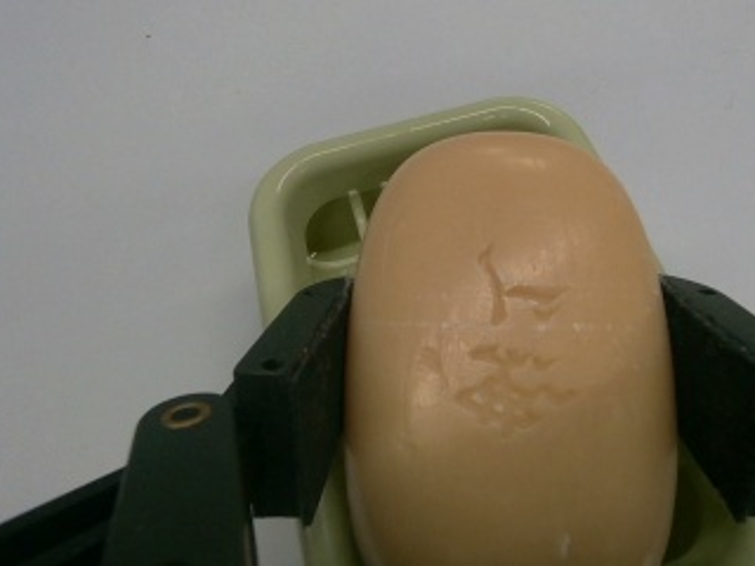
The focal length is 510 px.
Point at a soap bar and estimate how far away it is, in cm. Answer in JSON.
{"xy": [513, 442], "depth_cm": 6.6}
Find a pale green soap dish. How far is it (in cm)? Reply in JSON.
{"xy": [322, 187], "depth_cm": 12.3}
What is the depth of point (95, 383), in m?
0.133
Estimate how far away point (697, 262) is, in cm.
14.4
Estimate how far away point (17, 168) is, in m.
0.164
